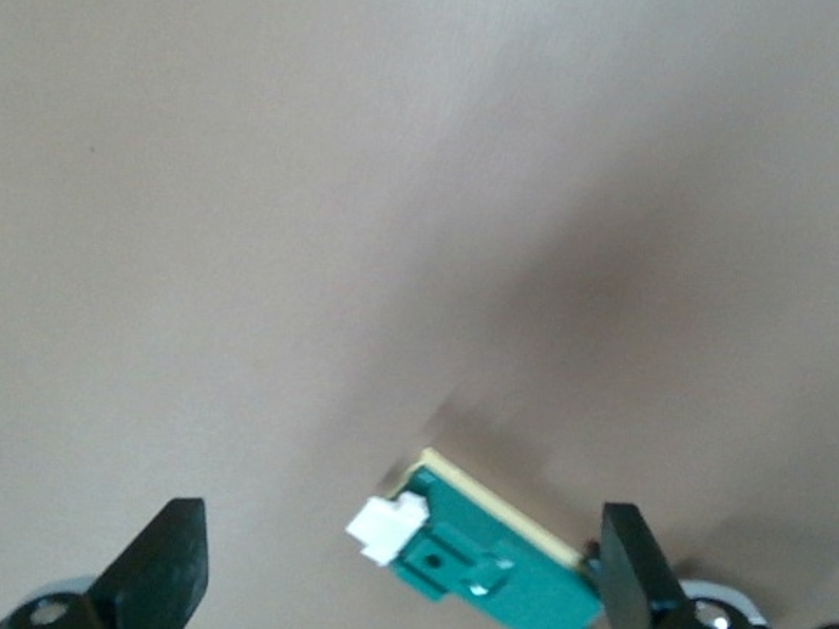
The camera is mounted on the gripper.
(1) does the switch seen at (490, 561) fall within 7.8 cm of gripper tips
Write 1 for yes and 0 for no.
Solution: 0
